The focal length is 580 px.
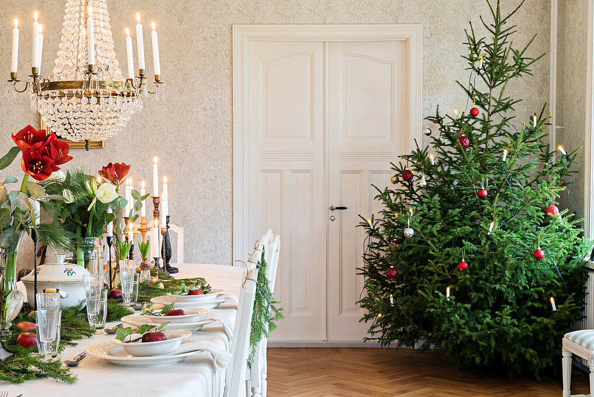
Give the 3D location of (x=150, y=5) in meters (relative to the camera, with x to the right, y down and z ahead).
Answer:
(-1.09, -1.44, 4.36)

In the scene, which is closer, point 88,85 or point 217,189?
point 88,85

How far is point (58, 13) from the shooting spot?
4353mm

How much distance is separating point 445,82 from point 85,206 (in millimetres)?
3087

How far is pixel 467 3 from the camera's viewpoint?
14.3 feet

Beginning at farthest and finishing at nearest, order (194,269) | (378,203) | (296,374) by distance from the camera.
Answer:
(378,203) > (296,374) > (194,269)

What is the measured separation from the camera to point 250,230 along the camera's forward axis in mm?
4480

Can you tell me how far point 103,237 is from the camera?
2388mm

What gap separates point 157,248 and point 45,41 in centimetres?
228

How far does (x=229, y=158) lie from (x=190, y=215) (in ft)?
1.73

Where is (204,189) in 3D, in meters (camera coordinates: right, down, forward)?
(-0.70, -0.07, 4.41)

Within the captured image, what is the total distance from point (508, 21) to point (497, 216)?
1.70 metres

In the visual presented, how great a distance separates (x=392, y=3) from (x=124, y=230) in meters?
2.87

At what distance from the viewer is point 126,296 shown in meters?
2.07

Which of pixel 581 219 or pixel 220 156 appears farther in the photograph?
pixel 220 156

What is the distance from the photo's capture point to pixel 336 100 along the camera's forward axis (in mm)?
4488

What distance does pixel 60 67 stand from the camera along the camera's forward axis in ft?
8.59

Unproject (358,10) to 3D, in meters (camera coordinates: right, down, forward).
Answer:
(0.46, -1.40, 4.36)

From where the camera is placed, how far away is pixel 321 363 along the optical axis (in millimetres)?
4021

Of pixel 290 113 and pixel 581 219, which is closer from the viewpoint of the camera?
pixel 581 219

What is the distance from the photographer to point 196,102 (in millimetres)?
4391

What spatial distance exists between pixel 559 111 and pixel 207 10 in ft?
8.80

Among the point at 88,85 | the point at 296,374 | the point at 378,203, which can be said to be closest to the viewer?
the point at 88,85
